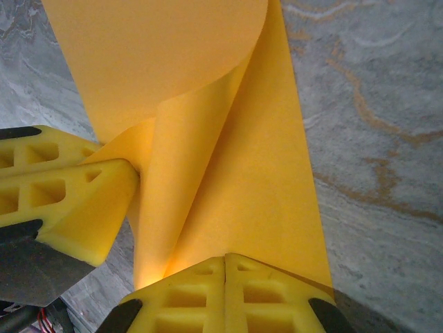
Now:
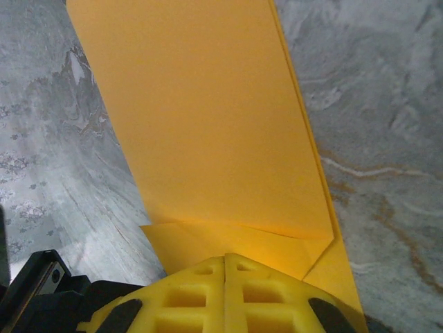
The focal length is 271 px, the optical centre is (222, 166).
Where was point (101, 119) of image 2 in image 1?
[32, 11]
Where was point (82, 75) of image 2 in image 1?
out of view
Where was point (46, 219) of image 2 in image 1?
out of view
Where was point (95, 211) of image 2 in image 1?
hidden
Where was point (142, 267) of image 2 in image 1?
hidden
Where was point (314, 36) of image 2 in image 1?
out of view
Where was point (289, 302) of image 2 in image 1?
on the gripper
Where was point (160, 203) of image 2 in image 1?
[104, 105]
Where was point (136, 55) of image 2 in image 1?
out of view
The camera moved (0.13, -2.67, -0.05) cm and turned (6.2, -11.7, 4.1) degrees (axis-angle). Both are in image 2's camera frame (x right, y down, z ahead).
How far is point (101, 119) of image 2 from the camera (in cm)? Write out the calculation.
In image 1: (32, 11)
Lens distortion: small
Corrected for the turn = (32, 11) rotated by (-6.2, 11.7, -4.1) degrees = (104, 72)
Disparity in y = 72 - 119 = -47 px
Pixels from centre = 72 - 166 = -94 px
Depth = (focal length * move down - pixels from centre * move ahead) / disparity = (271 * (-2.67) - (-94) * (-0.05)) / (-47) = (-723.57 - 4.7) / (-47) = -728.27 / (-47) = 15.5 cm
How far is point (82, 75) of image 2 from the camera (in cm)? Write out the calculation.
In image 1: out of view, so can't triangulate
Depth by eye ~ 15.4 cm
